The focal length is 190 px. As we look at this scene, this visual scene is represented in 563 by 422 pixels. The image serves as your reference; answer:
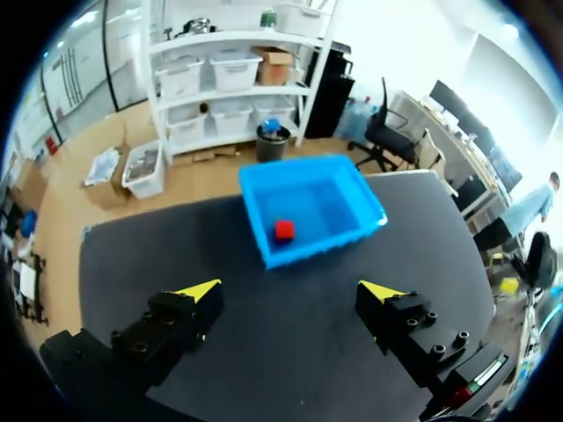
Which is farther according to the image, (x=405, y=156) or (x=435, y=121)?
(x=435, y=121)

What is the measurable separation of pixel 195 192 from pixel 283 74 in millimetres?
1023

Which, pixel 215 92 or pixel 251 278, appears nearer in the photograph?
pixel 251 278

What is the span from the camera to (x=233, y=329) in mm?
232

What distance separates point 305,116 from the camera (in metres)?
1.347

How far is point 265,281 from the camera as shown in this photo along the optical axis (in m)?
0.282

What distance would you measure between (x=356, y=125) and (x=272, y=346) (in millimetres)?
1964

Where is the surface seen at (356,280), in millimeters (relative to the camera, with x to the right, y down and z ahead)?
(122, 120, 309)

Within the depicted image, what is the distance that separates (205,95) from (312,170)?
101.8 cm

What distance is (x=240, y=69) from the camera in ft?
2.668

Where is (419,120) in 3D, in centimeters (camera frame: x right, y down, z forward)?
(180.0, -131.2, 186.6)

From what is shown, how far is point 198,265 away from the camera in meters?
0.273

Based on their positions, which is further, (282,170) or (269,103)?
(269,103)

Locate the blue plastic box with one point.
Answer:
(321,249)

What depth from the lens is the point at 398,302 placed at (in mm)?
61

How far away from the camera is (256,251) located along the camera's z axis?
0.306 metres

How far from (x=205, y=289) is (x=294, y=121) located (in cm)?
170.2

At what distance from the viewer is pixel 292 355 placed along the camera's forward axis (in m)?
0.225
